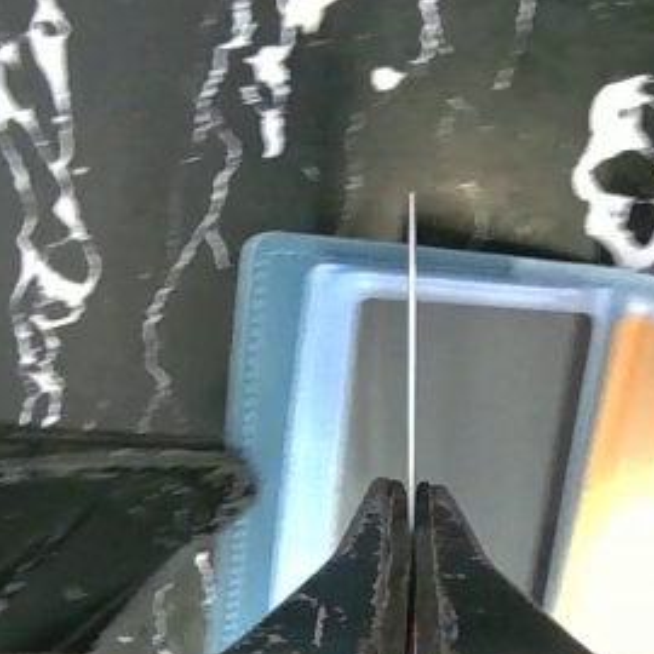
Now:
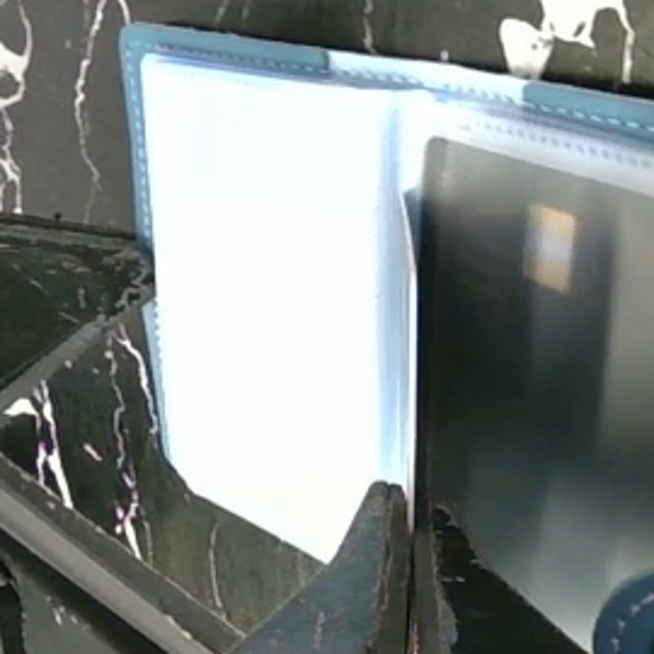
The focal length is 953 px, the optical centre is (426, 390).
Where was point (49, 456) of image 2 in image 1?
hidden
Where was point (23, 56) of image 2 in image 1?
[84, 285]
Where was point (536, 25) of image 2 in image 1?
[611, 268]
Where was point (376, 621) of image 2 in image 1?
on the gripper
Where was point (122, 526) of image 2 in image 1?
out of view
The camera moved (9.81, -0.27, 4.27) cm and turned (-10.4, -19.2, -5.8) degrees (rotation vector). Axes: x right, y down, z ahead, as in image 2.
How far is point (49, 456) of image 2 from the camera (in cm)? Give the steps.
Same point in image 1: hidden, so can't triangulate
Depth by eye ≈ 28.6 cm
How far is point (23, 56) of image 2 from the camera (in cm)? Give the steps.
Same point in image 1: (84, 285)
Lens distortion: small
Without the rotation = (84, 285) rotated by (10.4, 19.2, 5.8) degrees = (432, 97)
Parallax in x = 432 − 23 = 409 px
Pixels from centre = 432 − 426 = 6 px
Depth = (focal length × move right − pixels from centre × move ahead) / parallax = (953 × 9.81 − 6 × 4.27) / 409 = (9348.93 − 25.62) / 409 = 9323.31 / 409 = 22.8 cm
